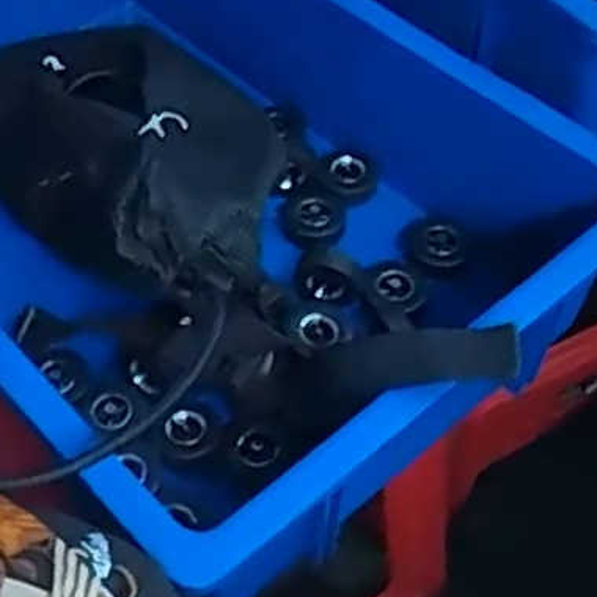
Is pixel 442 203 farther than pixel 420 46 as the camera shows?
Yes

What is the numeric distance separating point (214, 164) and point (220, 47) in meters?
0.177

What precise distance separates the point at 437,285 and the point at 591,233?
124 mm

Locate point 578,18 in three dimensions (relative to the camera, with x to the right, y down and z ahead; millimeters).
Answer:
(145, -146, 571)

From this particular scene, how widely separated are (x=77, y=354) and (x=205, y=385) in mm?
72

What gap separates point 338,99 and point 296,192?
0.064m

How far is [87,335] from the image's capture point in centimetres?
56.1

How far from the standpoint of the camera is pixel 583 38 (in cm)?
57.5

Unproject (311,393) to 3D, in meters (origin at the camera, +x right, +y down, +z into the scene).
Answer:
(0.006, 0.045, 0.502)

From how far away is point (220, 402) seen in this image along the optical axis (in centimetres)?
56.5

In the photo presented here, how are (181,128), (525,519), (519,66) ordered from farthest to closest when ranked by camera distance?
(525,519) > (519,66) > (181,128)

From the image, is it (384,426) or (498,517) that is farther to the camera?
(498,517)

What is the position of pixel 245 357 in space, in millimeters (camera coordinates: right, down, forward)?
(-26, 29, 510)

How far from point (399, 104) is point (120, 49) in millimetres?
166

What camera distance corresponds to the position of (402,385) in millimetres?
460

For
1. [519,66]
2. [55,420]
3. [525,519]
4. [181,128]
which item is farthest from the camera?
[525,519]

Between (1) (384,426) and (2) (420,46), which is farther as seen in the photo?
(2) (420,46)

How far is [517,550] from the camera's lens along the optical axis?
39.25 inches

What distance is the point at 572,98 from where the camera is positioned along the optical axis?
621mm

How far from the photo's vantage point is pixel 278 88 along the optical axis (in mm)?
699

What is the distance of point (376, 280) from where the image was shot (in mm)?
624

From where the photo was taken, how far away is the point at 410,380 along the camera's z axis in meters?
0.462

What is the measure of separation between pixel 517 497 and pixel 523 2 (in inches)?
21.53
